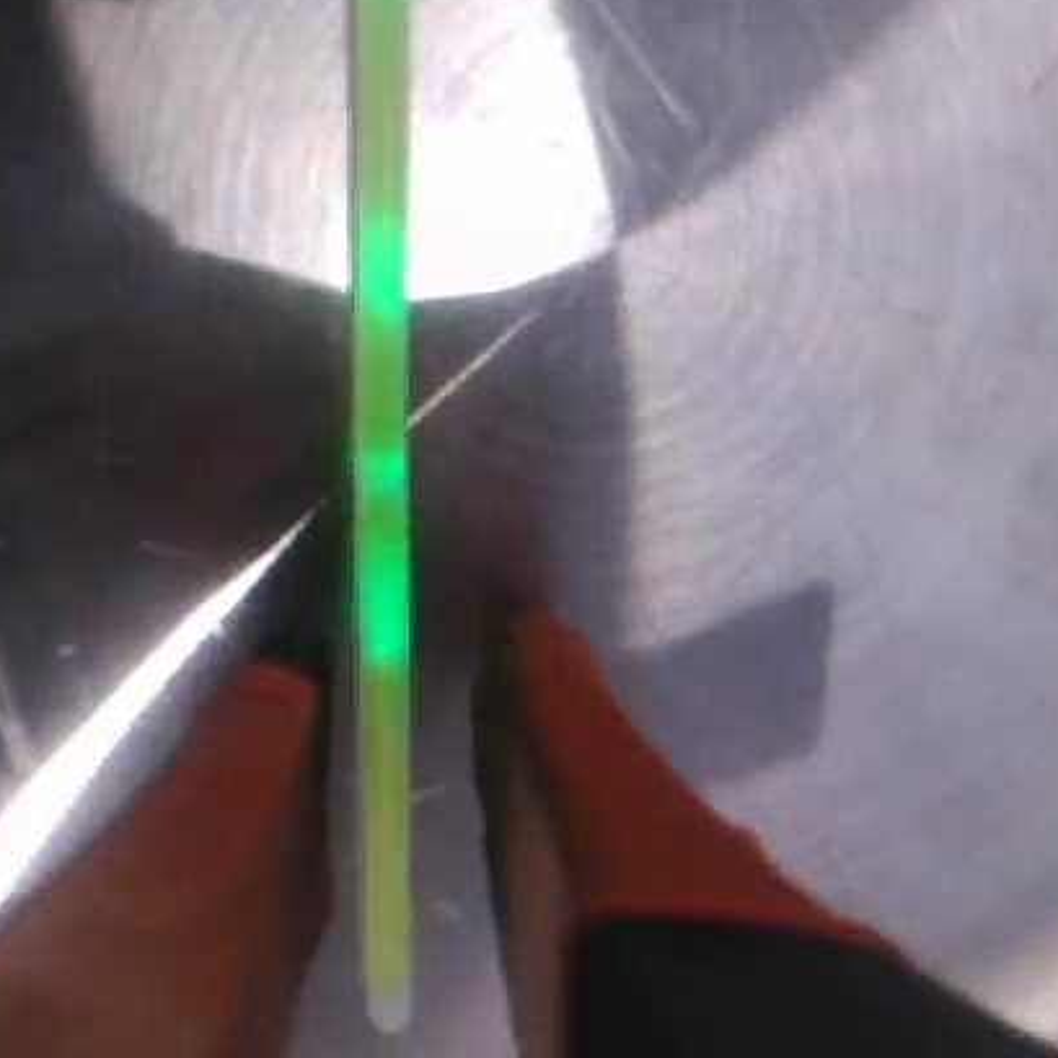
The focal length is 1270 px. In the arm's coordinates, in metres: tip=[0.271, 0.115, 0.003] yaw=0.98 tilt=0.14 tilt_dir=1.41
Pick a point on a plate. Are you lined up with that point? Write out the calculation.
Plate: at (891, 332)
Where the gripper would land: (411, 712)
Gap right in the picture ≈ 0.045 m
Gap up in the picture ≈ 0.036 m
Picture right, in the arm's axes = (cos(yaw), sin(yaw)) = (cos(0.98), sin(0.98)) = (0.557, 0.830)
Picture up, in the arm's axes = (-sin(yaw), cos(yaw)) = (-0.830, 0.557)
Move = gap right × picture right + gap up × picture up = 0.045 × (0.557, 0.830) + 0.036 × (-0.830, 0.557) = (-0.005, 0.057) m
New position = tip + move = (0.271, 0.115) + (-0.005, 0.057) = (0.266, 0.172) m
Length of the move = √((-0.005)² + 0.057²) = 0.057 m
Lined up (within 0.02 m)? 0.057 ≥ 0.02, so no
